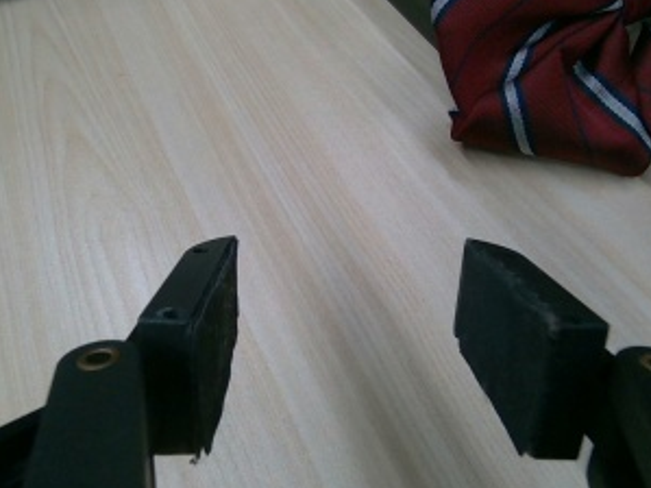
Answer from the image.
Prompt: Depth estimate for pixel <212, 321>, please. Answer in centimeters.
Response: Around 8.0cm.

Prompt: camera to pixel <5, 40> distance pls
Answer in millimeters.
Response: Close to 246mm.

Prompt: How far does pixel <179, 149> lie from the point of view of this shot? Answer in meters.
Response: The camera is 0.203m from pixel <179, 149>.

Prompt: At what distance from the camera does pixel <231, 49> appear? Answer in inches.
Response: 8.7in from the camera.

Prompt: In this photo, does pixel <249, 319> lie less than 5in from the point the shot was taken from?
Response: No.

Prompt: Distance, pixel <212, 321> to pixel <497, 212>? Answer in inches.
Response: They're about 5.0in apart.

